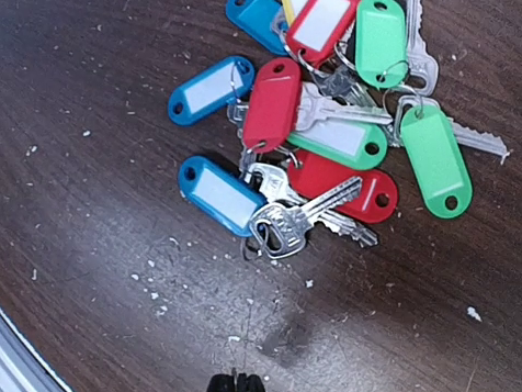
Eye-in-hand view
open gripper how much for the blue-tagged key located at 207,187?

Close to 21mm.

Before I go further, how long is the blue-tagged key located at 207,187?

41mm.

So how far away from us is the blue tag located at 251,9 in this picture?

Approximately 171mm.

